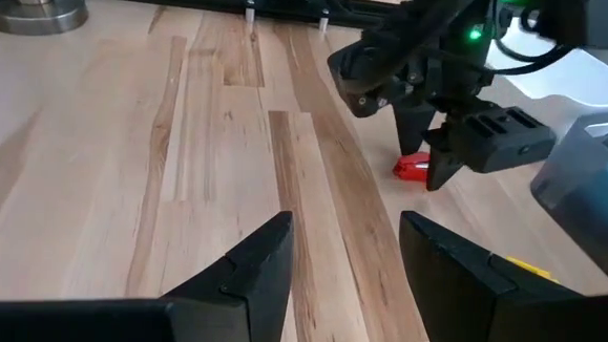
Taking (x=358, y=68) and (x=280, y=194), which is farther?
(x=280, y=194)

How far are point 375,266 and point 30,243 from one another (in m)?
0.22

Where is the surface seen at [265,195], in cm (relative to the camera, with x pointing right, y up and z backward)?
(-3.0, -1.9, -27.3)

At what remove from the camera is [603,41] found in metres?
0.14

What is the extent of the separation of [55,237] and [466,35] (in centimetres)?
29.0

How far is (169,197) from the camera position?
0.26m

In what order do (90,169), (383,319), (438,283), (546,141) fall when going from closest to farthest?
1. (438,283)
2. (546,141)
3. (383,319)
4. (90,169)

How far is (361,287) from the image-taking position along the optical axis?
9.14 inches

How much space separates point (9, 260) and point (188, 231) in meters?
0.10

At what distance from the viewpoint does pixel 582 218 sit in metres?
0.29

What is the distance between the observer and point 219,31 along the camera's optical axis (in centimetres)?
44.3

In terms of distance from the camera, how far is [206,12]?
0.47 m

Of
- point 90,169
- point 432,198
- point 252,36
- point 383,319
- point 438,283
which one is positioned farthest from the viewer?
point 252,36

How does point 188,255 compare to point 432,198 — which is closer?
point 188,255

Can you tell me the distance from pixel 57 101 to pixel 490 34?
351 mm

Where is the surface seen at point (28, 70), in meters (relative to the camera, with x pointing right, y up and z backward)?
(-0.256, 0.094, -0.327)

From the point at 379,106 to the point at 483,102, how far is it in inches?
2.65

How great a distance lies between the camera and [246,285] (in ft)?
0.20

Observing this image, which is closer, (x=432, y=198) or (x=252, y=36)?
(x=432, y=198)

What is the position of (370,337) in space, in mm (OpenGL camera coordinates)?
(41, -103, -210)

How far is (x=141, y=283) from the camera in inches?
8.30

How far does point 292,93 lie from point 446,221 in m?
0.21

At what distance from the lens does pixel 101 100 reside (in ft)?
1.04
